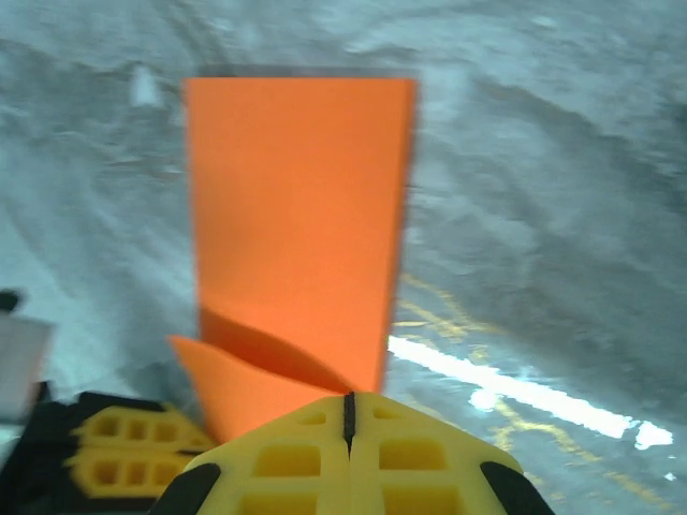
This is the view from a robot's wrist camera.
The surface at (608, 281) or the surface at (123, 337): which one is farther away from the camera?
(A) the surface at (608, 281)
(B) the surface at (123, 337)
B
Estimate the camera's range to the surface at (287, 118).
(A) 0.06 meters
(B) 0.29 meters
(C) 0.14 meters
C
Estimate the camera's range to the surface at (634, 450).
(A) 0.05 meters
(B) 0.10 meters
B
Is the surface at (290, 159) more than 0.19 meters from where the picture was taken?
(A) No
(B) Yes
A
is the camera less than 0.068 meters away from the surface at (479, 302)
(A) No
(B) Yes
A
